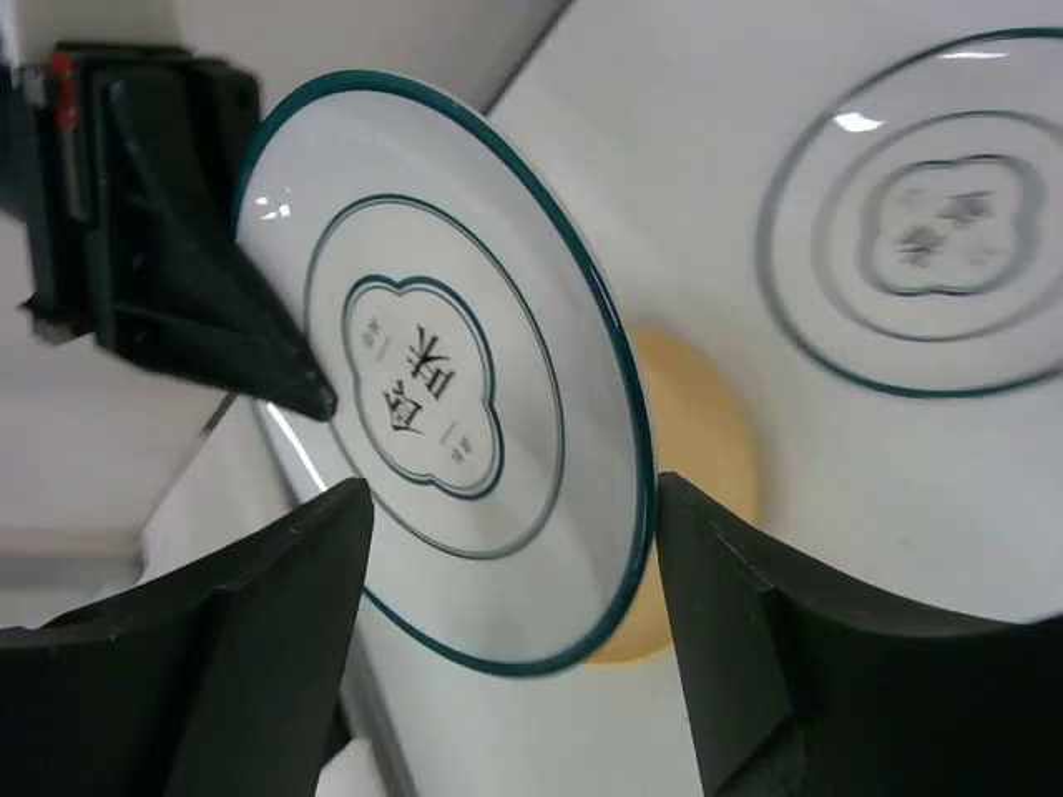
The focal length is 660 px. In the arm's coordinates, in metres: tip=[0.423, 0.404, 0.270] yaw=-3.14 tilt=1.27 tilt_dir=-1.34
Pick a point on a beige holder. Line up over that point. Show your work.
Beige holder: at (703, 435)
Going straight down, the gripper lands at: (575, 503)
Gap right in the image ≈ -0.042 m (as if seen from straight overhead; perspective puts the point's pixel right of the landing spot)
Gap up in the image ≈ 0.068 m
Image right, in the arm's axes = (cos(yaw), sin(yaw)) = (cos(-3.14), sin(-3.14)) = (-1.000, -0.002)
Image up, in the arm's axes = (-sin(yaw), cos(yaw)) = (0.002, -1.000)
Move = gap right * image right + gap up * image up = -0.042 * (-1.000, -0.002) + 0.068 * (0.002, -1.000) = (0.042, -0.068) m
New position = tip + move = (0.423, 0.404) + (0.042, -0.068) = (0.465, 0.336) m
Distance to move = sqrt(0.042^2 + (-0.068)^2) = 0.080 m
Lined up already (within 0.02 m)? 0.080 >= 0.02, so no
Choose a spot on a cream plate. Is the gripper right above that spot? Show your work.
Cream plate: at (440, 283)
Going straight down, the gripper lands at: (575, 503)
Gap right in the image ≈ -0.023 m
Gap up in the image ≈ 0.059 m
Image right, in the arm's axes = (cos(yaw), sin(yaw)) = (cos(-3.14), sin(-3.14)) = (-1.000, -0.002)
Image up, in the arm's axes = (-sin(yaw), cos(yaw)) = (0.002, -1.000)
Move = gap right * image right + gap up * image up = -0.023 * (-1.000, -0.002) + 0.059 * (0.002, -1.000) = (0.023, -0.059) m
New position = tip + move = (0.423, 0.404) + (0.023, -0.059) = (0.446, 0.345) m
Distance to move = sqrt(0.023^2 + (-0.059)^2) = 0.063 m
Lined up (within 0.02 m)? 0.063 >= 0.02, so no
